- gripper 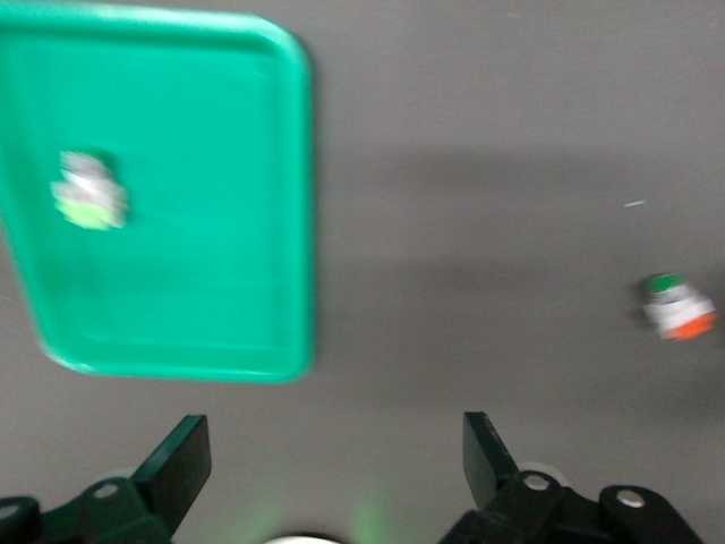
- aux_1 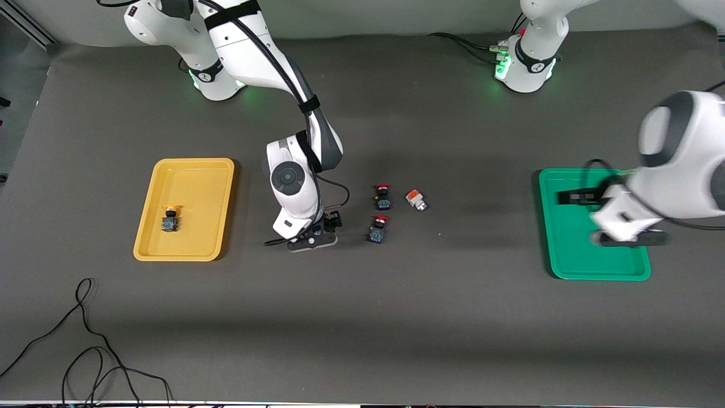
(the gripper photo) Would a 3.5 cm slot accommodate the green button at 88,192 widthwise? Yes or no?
no
